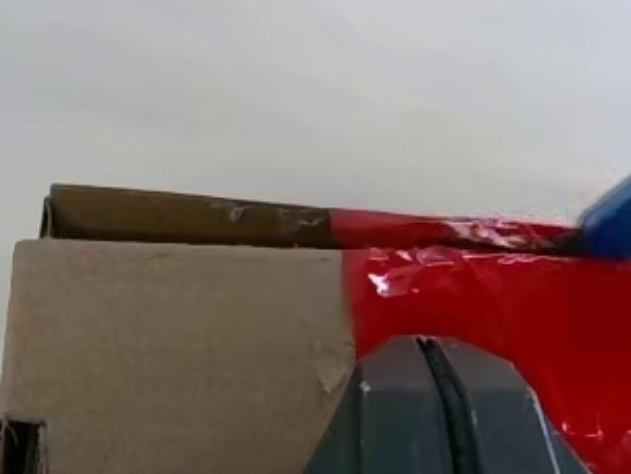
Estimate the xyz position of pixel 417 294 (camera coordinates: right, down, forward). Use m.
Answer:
(0.014, 0.008, 0.114)

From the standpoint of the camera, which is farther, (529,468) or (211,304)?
(211,304)

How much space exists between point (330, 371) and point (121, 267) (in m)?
0.030

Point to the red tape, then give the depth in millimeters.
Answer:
[579, 381], 109 millimeters

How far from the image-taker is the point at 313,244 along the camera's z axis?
0.118 meters

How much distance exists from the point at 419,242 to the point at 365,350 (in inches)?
0.90

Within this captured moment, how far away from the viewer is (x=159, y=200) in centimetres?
11.7

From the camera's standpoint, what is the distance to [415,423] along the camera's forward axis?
0.070 meters

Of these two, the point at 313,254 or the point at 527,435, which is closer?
the point at 527,435

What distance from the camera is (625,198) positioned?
0.423 ft

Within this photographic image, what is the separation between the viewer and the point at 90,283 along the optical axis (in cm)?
10.6

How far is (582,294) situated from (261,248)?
0.157 ft

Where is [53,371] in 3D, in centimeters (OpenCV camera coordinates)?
(-3.1, 1.6, 9.7)

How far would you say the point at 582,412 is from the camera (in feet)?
0.346

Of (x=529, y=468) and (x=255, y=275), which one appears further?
(x=255, y=275)

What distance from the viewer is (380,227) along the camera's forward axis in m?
0.121

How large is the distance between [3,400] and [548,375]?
69 millimetres

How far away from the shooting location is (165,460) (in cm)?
9.2
